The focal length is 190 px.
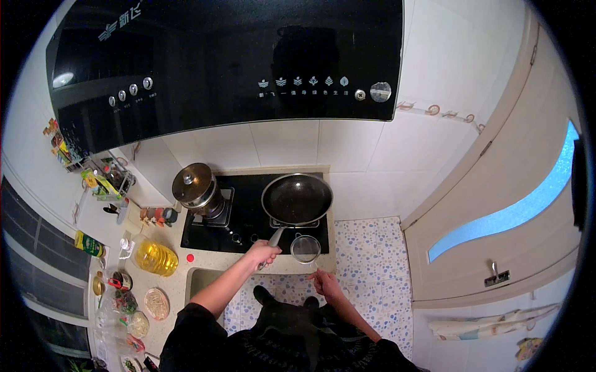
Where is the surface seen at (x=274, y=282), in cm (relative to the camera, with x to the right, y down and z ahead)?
(-16.0, 83.6, 143.6)

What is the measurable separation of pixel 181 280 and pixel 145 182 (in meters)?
0.52

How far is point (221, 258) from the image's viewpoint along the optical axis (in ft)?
2.72

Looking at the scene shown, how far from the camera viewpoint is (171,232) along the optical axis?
892 mm

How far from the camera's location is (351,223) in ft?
5.70

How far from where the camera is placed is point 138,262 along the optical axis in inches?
25.24

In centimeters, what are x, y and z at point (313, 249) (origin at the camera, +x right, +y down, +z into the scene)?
(6.7, 22.1, 60.0)

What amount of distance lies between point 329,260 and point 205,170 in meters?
0.69

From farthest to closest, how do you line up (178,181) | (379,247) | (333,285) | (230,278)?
(379,247) > (178,181) > (333,285) > (230,278)

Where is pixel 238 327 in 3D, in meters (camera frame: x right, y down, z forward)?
(-0.443, 1.184, 1.183)

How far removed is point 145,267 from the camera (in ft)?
2.15

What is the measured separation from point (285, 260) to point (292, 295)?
0.79 metres

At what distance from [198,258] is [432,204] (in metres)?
1.56

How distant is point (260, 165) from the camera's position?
1.02 metres

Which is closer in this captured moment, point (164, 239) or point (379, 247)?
point (164, 239)

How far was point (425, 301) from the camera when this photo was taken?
1.11 m

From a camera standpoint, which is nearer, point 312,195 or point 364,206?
point 312,195

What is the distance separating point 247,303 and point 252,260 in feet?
3.90

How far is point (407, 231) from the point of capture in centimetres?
152.3

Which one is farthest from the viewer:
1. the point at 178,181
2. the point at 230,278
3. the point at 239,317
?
the point at 239,317

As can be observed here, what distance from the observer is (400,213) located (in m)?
1.67

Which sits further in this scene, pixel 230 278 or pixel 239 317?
pixel 239 317

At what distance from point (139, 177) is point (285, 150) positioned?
76.2cm
